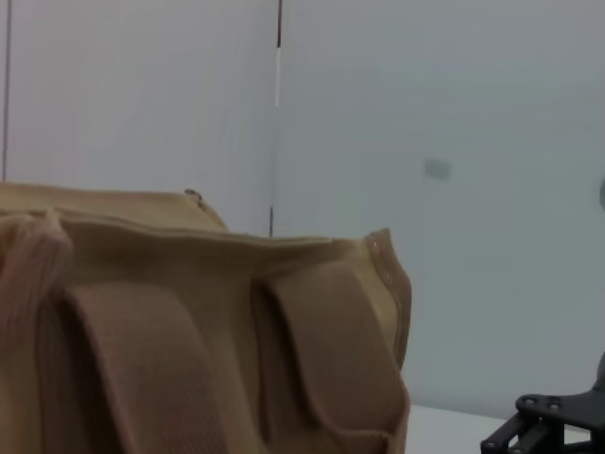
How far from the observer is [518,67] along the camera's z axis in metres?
0.914

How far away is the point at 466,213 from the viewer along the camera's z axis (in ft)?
3.095

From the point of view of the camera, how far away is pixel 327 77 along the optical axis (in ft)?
3.337

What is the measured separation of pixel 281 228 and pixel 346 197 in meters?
0.098

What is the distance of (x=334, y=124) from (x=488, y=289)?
0.895ft

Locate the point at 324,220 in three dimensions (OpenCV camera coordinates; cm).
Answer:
(2.8, -0.8, 102.3)

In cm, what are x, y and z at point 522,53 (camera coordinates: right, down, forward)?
(24.3, -19.2, 91.2)

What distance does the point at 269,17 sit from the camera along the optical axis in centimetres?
105.1

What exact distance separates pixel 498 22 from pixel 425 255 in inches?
10.87

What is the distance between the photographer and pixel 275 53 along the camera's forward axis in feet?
3.481

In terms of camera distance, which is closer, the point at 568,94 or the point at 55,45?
the point at 55,45

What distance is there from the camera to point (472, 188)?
0.940 metres

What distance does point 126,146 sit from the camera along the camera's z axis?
79.1cm

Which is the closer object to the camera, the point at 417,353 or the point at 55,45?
the point at 55,45

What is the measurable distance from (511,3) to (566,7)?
59mm

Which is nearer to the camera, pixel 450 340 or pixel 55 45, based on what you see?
pixel 55 45

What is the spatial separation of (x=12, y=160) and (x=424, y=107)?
1.593ft

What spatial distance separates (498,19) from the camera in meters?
0.923

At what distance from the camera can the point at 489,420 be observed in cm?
91.5

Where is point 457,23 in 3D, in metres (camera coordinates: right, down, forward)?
(0.177, -0.232, 0.944)

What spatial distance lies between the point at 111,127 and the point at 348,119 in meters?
0.334
